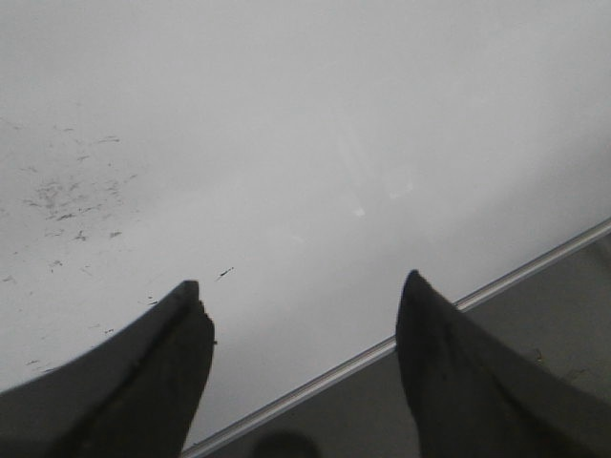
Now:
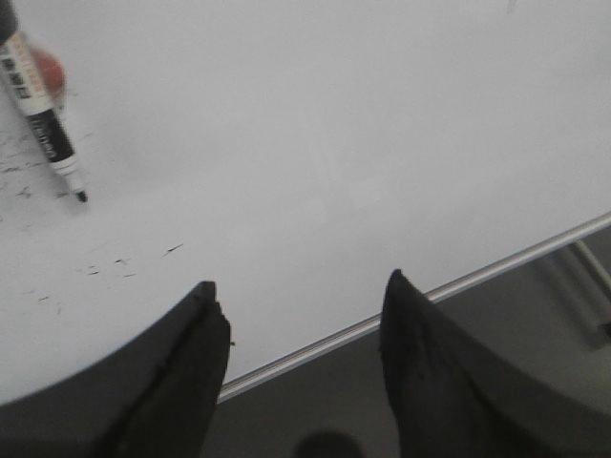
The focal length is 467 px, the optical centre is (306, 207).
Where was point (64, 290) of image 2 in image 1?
[125, 322]
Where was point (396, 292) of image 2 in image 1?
on the gripper
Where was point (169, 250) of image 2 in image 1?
[221, 274]
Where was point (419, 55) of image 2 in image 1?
[451, 57]
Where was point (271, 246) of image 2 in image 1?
[317, 261]
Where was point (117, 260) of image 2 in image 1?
hidden
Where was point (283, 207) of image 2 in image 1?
[326, 222]
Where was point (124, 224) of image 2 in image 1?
[176, 254]
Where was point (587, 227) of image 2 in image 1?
out of view
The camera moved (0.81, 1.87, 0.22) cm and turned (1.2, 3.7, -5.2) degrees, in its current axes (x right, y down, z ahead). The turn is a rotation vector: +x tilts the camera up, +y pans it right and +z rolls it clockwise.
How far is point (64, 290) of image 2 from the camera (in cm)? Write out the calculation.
Match in image 1: (125, 322)
Lens distortion: small
Corrected for the turn = (125, 322) rotated by (-1.2, -3.7, 5.2) degrees = (78, 317)
Shift in y = 317 − 290 = 27 px
Pixels from centre = 317 − 207 = 110 px
Depth = (focal length × move down − pixels from centre × move ahead) / shift = (467 × 1.87 − 110 × 0.22) / 27 = (873.29 − 24.2) / 27 = 849.09 / 27 = 31.4 cm
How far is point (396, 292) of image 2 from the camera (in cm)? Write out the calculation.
Match in image 1: it moves with the camera, so can't triangulate
Estimated depth ≈ 11.3 cm
